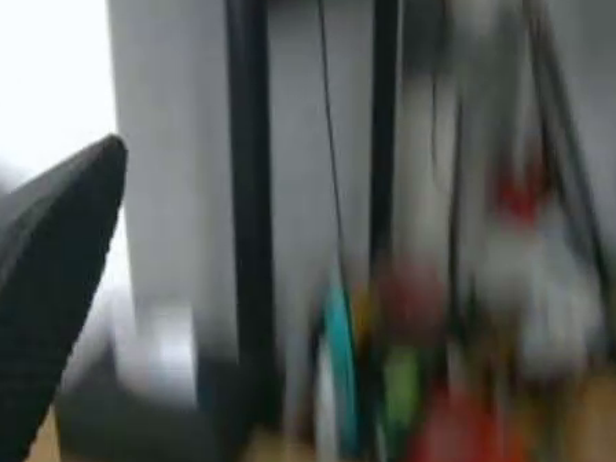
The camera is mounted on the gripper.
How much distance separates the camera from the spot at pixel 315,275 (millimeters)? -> 1202mm.
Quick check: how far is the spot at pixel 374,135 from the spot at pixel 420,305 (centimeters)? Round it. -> 27cm.
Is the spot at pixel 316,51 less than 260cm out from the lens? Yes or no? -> Yes.
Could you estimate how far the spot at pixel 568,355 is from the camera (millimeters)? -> 1962mm.
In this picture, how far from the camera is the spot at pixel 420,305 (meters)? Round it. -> 1.30m.
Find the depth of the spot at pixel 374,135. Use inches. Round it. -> 52in.
